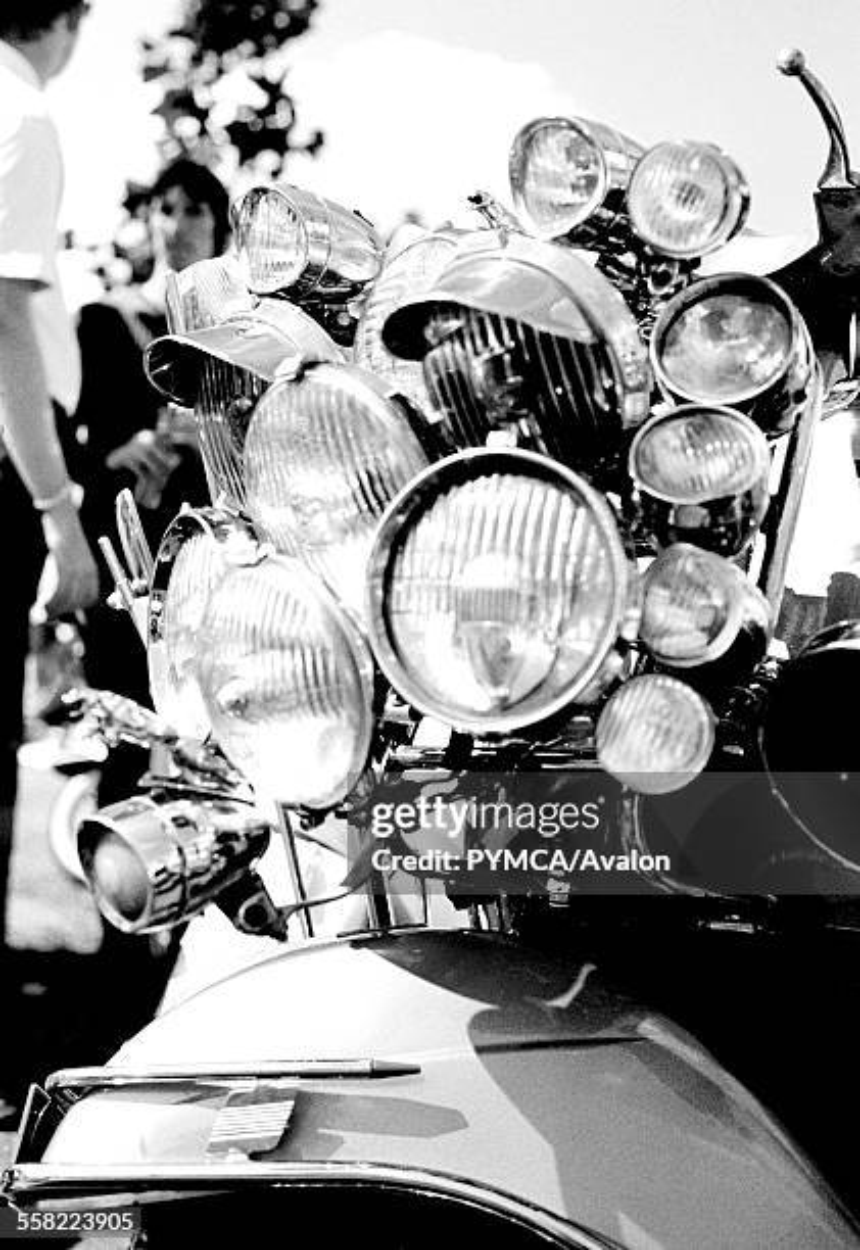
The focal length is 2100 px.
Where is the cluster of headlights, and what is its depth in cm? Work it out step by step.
Location: (487, 511)
Edges: (174, 719), (744, 211)
Span in pixels = sqrt((744 - 174)**2 + (719 - 211)**2) = 764 px
Real span ~ 45.6 cm
Depth = focal length * real span / span in pixels = 2100 * 45.6 / 764 = 125.3 cm
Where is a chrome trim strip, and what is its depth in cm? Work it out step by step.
Location: (229, 1075)
Edges: (45, 1083), (417, 1067)
Span in pixels = sqrt((417 - 45)**2 + (1083 - 1067)**2) = 372 px
Real span ~ 22.1 cm
Depth = focal length * real span / span in pixels = 2100 * 22.1 / 372 = 124.8 cm
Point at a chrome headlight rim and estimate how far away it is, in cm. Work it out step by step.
Location: (401, 527)
Edges: (474, 734), (501, 450)
Span in pixels = sqrt((501 - 474)**2 + (734 - 450)**2) = 285 px
Real span ~ 16.5 cm
Depth = focal length * real span / span in pixels = 2100 * 16.5 / 285 = 121.6 cm
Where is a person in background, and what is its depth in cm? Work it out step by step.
Location: (137, 423)
Edges: (101, 797), (168, 166)
Span in pixels = sqrt((168 - 101)**2 + (797 - 166)**2) = 635 px
Real span ~ 98.5 cm
Depth = focal length * real span / span in pixels = 2100 * 98.5 / 635 = 325.7 cm
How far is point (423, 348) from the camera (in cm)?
128.4
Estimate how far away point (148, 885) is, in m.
1.244
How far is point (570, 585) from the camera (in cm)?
118.9
